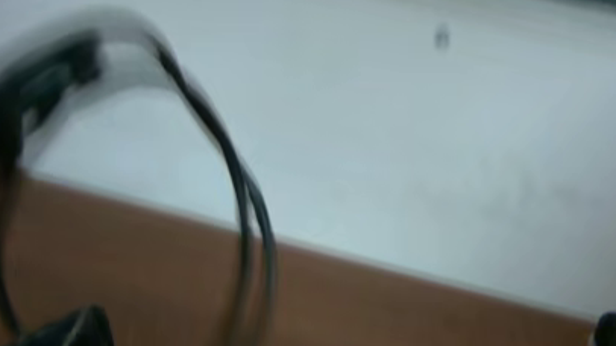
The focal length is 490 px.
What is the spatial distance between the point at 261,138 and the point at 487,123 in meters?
0.279

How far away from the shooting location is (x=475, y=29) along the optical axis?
507 millimetres

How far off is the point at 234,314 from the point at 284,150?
20.8cm

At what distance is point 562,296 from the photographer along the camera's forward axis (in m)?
0.652

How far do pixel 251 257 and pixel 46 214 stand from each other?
0.927ft

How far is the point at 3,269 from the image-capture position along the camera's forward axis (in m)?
0.612

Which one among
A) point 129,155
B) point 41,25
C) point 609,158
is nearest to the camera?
point 609,158

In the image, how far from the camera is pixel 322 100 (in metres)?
0.589

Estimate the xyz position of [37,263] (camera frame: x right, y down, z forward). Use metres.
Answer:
(-0.323, 0.108, 0.625)

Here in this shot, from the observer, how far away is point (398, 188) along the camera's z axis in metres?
0.626

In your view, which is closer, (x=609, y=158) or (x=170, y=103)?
(x=609, y=158)

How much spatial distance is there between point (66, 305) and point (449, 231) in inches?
18.33

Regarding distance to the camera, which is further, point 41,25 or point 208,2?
point 41,25

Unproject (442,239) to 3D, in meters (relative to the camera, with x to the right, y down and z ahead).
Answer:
(0.181, 0.088, 0.649)

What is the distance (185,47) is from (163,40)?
0.028 m

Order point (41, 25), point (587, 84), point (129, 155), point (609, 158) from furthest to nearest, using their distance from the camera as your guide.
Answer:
point (129, 155), point (41, 25), point (609, 158), point (587, 84)

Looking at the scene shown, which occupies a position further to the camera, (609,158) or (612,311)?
(612,311)

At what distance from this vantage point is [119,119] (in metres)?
0.671

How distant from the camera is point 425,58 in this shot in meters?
0.535

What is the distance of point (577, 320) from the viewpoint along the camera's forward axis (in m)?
0.660

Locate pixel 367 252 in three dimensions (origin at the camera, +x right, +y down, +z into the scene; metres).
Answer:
(0.085, 0.111, 0.689)

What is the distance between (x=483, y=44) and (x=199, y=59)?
12.97 inches

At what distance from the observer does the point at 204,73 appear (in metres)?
0.609
